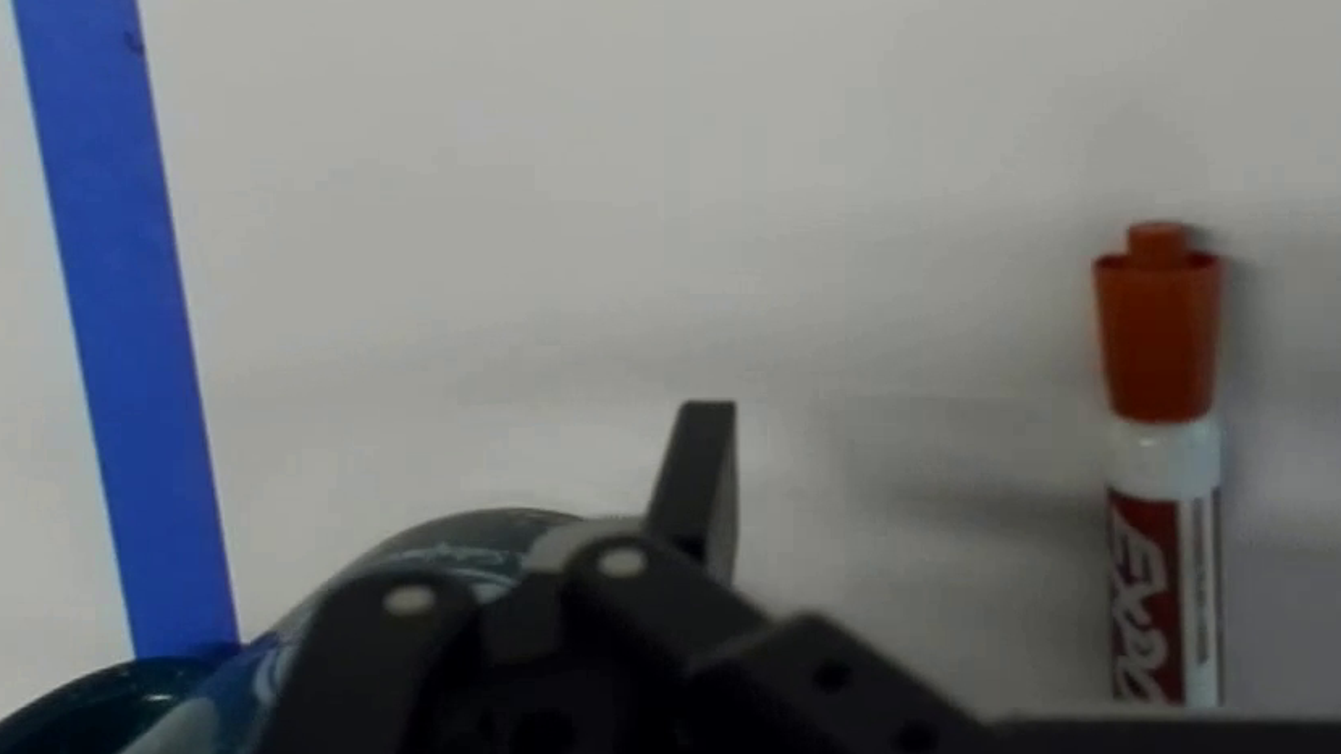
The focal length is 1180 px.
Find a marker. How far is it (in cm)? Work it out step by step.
Position in the image: (1164, 454)
Edges: (1105, 464), (1222, 464)
Size in the image = 1222 − 1105 = 117 px
True size ≈ 1.8 cm
Depth = focal length × true size / size in the image = 1180 × 1.8 / 117 = 18.2 cm
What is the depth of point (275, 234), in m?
0.21
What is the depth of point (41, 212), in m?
0.21
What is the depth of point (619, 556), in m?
0.12
